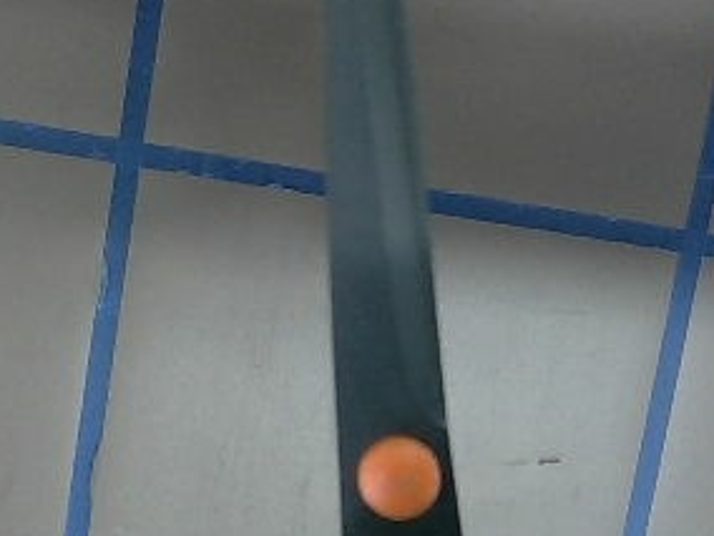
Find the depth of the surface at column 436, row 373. about 14.8 cm
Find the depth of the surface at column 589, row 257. about 49.3 cm
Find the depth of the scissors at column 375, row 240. about 15.1 cm
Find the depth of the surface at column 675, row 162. about 49.1 cm
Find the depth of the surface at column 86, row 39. about 45.3 cm
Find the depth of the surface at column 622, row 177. about 48.9 cm
